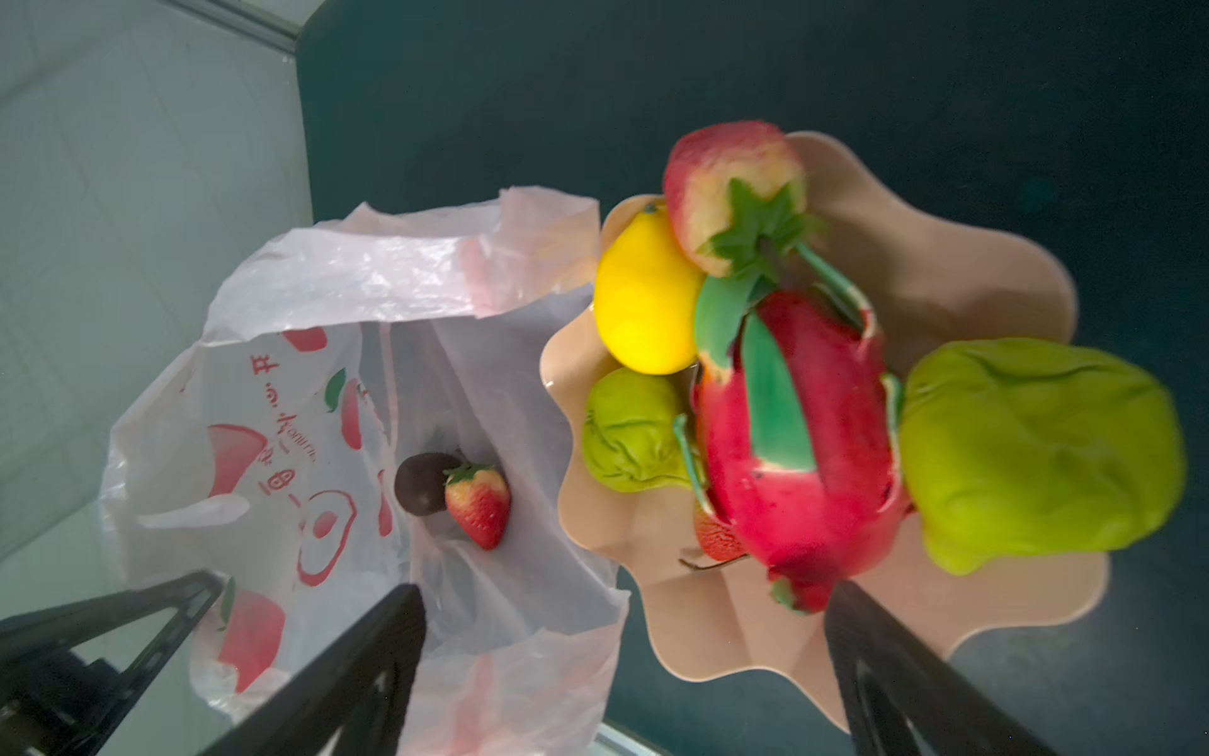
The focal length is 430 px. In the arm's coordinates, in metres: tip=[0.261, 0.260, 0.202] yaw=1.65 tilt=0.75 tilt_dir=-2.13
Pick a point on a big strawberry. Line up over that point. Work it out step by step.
Big strawberry: at (732, 189)
Going straight down, the gripper lands at: (754, 495)
Offset right in the picture ≈ 0.001 m
Offset up in the picture ≈ 0.103 m
Picture right, in the arm's axes = (cos(yaw), sin(yaw)) = (cos(1.65), sin(1.65)) = (-0.079, 0.997)
Picture up, in the arm's axes = (-sin(yaw), cos(yaw)) = (-0.997, -0.079)
Move = offset right * picture right + offset up * picture up = 0.001 * (-0.079, 0.997) + 0.103 * (-0.997, -0.079) = (-0.103, -0.007) m
Goal = tip + move = (0.261, 0.260) + (-0.103, -0.007) = (0.158, 0.253) m
Distance to move = sqrt((-0.103)^2 + (-0.007)^2) = 0.103 m
Lined up already (within 0.02 m)? 0.103 >= 0.02, so no
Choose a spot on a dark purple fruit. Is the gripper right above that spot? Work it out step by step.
Dark purple fruit: at (422, 484)
Going straight down, the gripper lands at: (754, 495)
Offset right in the picture ≈ -0.327 m
Offset up in the picture ≈ -0.064 m (measured parallel to the ground, though from here the point appears above the landing spot)
Picture right, in the arm's axes = (cos(yaw), sin(yaw)) = (cos(1.65), sin(1.65)) = (-0.079, 0.997)
Picture up, in the arm's axes = (-sin(yaw), cos(yaw)) = (-0.997, -0.079)
Move = offset right * picture right + offset up * picture up = -0.327 * (-0.079, 0.997) + (-0.064) * (-0.997, -0.079) = (0.090, -0.321) m
Goal = tip + move = (0.261, 0.260) + (0.090, -0.321) = (0.351, -0.061) m
Distance to move = sqrt(0.090^2 + (-0.321)^2) = 0.333 m
Lined up (within 0.02 m)? 0.333 >= 0.02, so no
